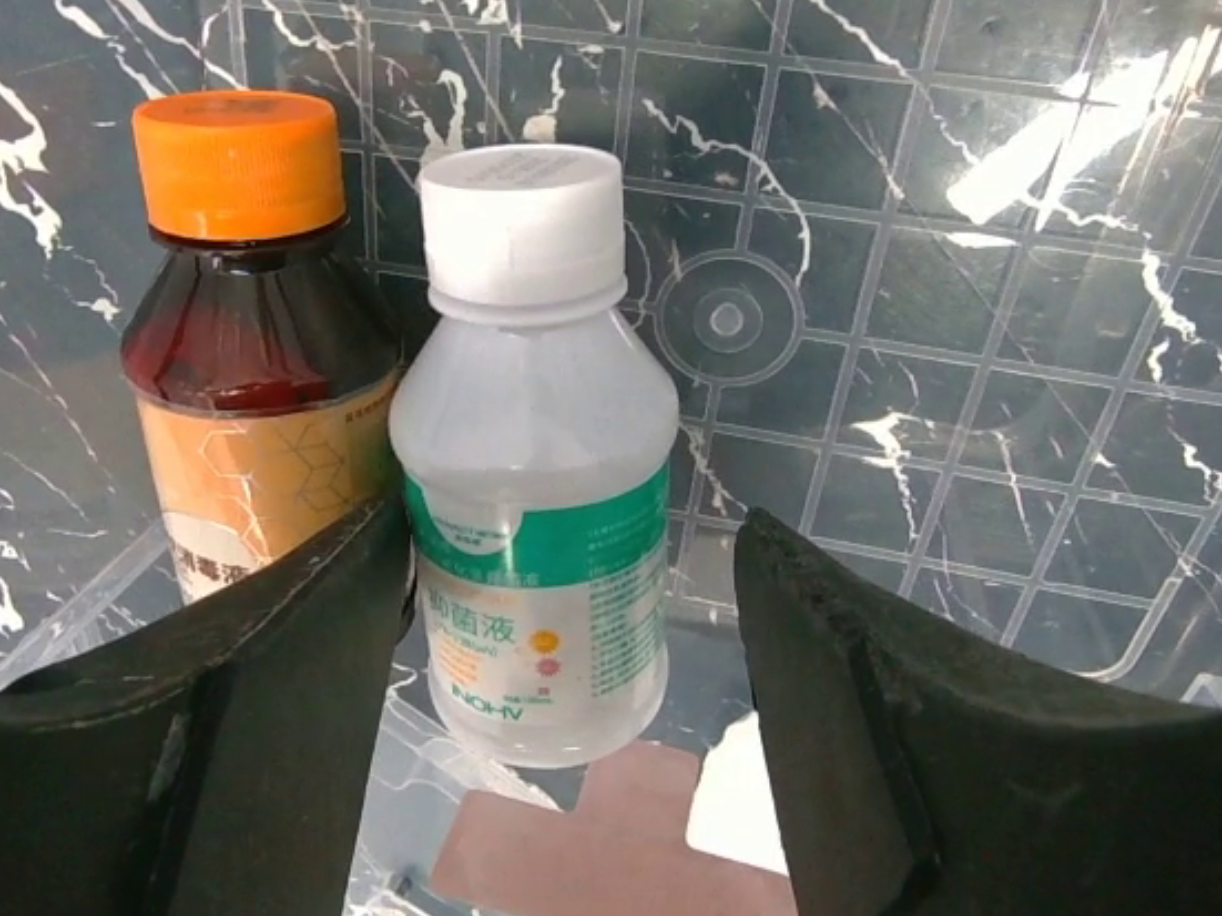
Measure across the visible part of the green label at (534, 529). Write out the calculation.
Physical size ≈ 4.0 cm
Opposite edges: (415, 535), (665, 524)
Apparent size = sqrt((665 - 415)^2 + (535 - 524)^2) = 250 px
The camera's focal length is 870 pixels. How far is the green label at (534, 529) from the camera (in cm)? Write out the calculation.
Distance from the camera = focal length * physical size / apparent size = 870 * 4.0 / 250 = 13.9 cm
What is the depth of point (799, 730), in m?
0.101
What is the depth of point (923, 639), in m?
0.086
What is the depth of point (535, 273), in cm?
12.0
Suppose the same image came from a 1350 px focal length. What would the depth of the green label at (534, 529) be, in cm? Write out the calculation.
Distance from the camera = focal length * physical size / apparent size = 1350 * 4.0 / 250 = 21.6 cm
